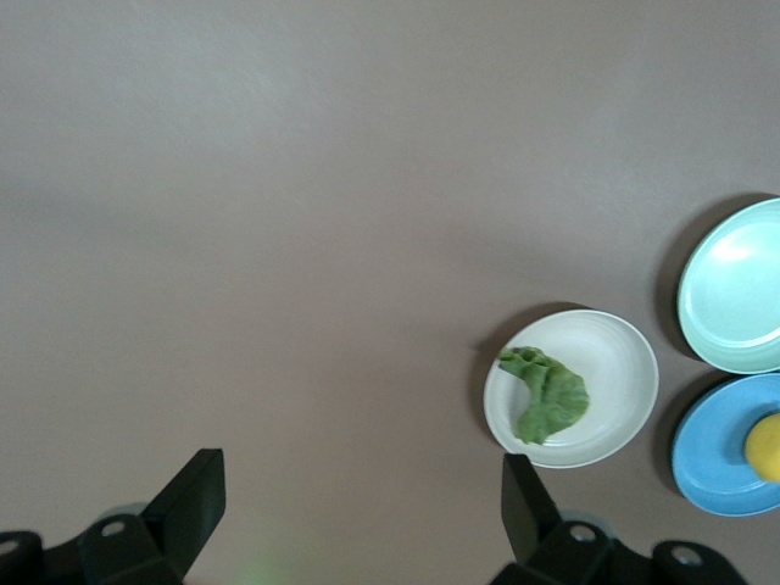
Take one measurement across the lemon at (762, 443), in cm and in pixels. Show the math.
Real span ≈ 6.6 cm
Endpoints: (762, 419), (762, 478)
Span in the image = 478 − 419 = 59 px
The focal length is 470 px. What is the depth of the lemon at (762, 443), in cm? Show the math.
Depth = focal length × real span / span in the image = 470 × 6.6 / 59 = 52.6 cm
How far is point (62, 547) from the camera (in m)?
0.11
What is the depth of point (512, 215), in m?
0.50
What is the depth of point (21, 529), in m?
0.58
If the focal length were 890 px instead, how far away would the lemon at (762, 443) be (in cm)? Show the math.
Depth = focal length × real span / span in the image = 890 × 6.6 / 59 = 99.6 cm
